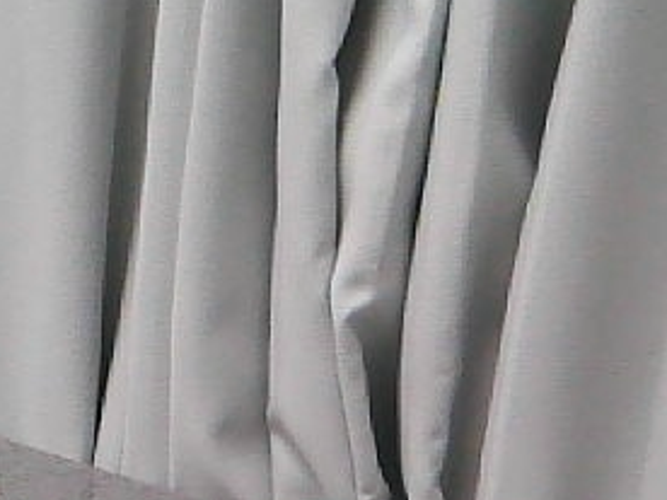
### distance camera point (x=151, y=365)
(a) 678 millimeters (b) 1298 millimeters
a

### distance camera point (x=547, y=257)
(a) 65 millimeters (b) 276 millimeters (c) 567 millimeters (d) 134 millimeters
c

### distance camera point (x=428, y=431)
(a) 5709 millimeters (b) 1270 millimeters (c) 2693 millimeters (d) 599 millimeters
d

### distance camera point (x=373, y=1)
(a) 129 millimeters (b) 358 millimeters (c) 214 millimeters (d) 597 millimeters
d

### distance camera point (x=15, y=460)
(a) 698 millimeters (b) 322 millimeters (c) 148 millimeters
a

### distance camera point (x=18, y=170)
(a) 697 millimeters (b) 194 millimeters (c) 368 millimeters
a

